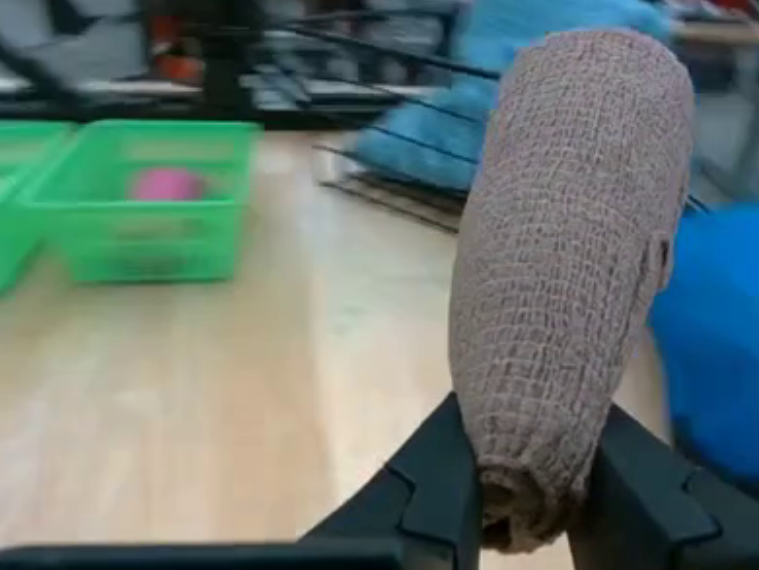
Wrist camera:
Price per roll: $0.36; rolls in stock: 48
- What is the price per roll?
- $0.36 per roll
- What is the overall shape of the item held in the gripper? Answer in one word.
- Cylindrical
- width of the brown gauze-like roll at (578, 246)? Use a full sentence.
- From the image, the width of the brown gauze-like roll at (578, 246) is estimated at 1.2in.
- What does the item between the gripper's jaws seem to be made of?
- Woven, gauze-like fabric
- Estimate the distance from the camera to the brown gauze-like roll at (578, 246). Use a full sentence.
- The photo places the brown gauze-like roll at (578, 246) at a depth of 3.7in.
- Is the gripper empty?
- No, it is holding a brown textured roll.
